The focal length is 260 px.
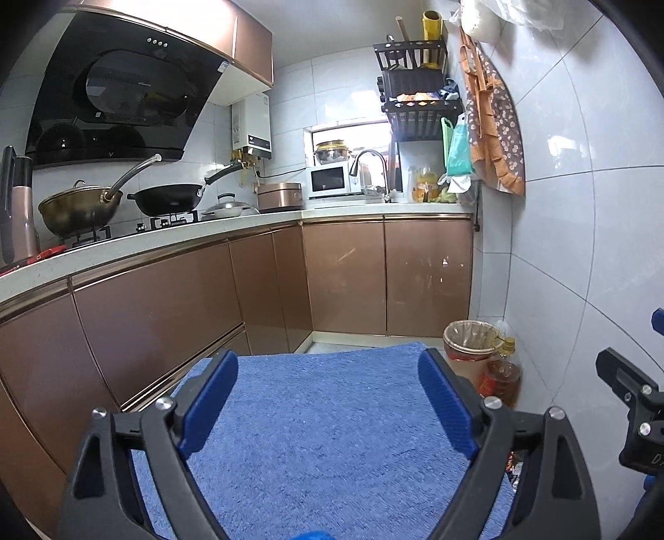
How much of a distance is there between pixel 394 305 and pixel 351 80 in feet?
5.571

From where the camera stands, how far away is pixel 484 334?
0.972 meters

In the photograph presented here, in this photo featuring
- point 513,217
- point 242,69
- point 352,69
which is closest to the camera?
point 513,217

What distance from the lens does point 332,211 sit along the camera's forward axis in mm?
1296

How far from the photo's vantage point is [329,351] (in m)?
1.443

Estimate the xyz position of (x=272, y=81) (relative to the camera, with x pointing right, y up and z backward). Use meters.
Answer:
(-0.349, 1.245, -1.218)

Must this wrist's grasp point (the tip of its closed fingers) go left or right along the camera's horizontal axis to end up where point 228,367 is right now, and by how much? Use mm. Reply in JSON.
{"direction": "left", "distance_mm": 44}

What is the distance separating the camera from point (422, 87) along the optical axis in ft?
3.303

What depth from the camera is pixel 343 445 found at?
32.5 cm

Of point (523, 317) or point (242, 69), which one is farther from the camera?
point (242, 69)

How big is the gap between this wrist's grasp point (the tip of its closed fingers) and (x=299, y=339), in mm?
1271

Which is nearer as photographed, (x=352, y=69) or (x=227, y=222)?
(x=227, y=222)

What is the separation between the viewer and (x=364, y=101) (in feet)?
5.144

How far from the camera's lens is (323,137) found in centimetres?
177.4

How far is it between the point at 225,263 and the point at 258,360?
390 mm

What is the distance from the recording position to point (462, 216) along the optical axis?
1082mm

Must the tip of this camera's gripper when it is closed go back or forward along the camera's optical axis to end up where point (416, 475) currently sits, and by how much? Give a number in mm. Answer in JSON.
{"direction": "forward", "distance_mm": 120}

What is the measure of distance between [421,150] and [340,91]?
2.569ft

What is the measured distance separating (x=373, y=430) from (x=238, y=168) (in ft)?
3.136

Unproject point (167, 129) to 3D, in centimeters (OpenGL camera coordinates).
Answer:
(-76.7, 71.5, -88.2)

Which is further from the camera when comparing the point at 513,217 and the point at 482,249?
the point at 482,249

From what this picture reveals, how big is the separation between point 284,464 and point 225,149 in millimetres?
1785

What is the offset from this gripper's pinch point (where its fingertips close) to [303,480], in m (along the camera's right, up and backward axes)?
(-0.033, -0.237, -0.134)

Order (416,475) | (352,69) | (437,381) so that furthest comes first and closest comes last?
(352,69), (416,475), (437,381)

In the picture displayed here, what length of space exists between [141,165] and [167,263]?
0.278 metres

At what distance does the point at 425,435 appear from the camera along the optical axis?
0.317 metres

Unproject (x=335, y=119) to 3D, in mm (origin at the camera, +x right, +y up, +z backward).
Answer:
(57, 1218, -1669)
